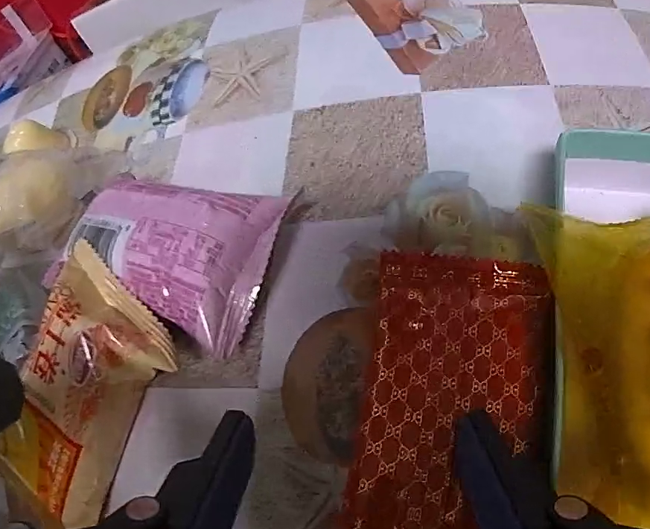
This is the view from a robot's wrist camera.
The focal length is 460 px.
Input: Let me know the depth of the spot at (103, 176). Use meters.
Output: Approximately 0.231 m.
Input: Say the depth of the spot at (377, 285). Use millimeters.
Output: Around 159 mm.
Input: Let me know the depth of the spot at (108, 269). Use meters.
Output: Roughly 0.155 m.
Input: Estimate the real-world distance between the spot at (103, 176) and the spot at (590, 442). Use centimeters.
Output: Just about 25.1 cm.
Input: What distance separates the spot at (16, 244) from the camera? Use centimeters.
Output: Looks like 20.5 cm.
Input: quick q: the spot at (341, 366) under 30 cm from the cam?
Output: yes
